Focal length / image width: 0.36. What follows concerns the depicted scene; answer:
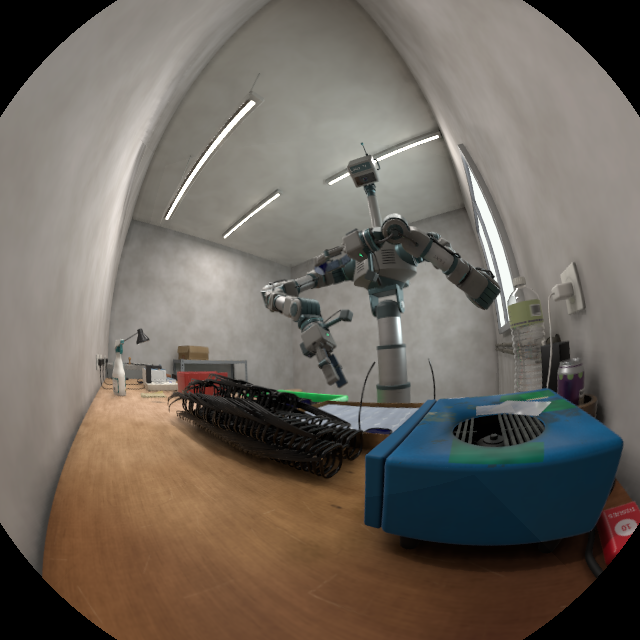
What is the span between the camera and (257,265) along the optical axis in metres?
3.701

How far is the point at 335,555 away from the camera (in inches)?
4.83

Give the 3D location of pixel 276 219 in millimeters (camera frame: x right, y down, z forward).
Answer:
(-561, -1297, 2717)

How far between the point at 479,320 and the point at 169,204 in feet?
10.310

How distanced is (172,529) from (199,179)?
2572 mm

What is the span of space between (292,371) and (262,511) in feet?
12.695

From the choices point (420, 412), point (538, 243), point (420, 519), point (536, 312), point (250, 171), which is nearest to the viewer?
point (420, 519)

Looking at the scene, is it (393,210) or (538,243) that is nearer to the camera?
(538,243)

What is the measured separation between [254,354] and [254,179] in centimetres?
247.4

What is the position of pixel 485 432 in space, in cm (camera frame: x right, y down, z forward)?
(18.0, 12.2, 18.1)

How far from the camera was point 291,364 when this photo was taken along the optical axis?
3984 mm

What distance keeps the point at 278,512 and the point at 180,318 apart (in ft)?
9.744

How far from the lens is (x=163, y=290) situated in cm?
242.3

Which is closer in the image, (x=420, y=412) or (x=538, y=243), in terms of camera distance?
(x=420, y=412)

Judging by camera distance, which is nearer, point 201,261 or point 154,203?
point 154,203

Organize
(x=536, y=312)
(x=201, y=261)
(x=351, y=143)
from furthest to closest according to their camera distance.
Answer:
(x=201, y=261)
(x=351, y=143)
(x=536, y=312)

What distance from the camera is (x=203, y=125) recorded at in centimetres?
117.7

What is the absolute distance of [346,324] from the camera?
11.069ft

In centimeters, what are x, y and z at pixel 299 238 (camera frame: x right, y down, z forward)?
(-30.6, -121.6, 325.1)

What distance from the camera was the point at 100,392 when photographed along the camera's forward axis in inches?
28.30

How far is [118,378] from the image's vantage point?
2.423 ft

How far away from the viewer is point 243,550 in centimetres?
12.3

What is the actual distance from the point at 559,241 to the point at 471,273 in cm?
24.6
